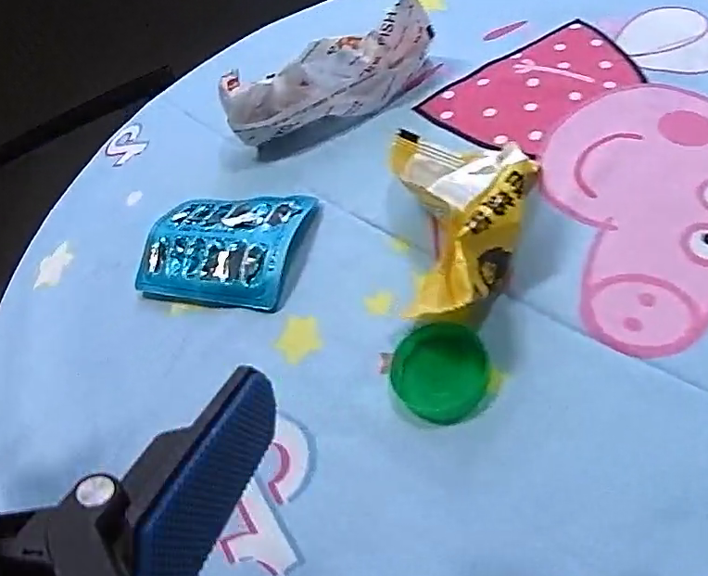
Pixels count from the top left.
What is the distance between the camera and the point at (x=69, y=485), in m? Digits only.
0.246
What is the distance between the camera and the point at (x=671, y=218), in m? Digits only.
0.211
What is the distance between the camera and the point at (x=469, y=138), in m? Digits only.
0.285
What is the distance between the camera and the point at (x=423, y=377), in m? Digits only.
0.212
